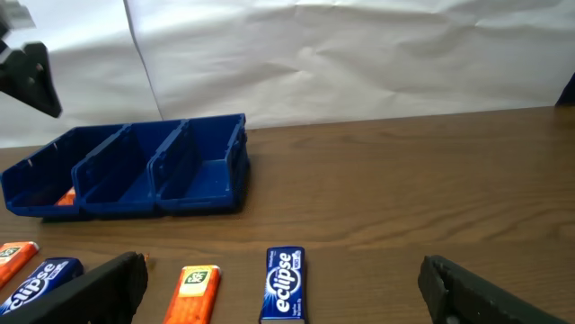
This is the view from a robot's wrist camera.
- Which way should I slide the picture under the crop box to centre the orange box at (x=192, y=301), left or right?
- Right
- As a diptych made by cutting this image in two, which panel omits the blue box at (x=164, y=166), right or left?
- Right
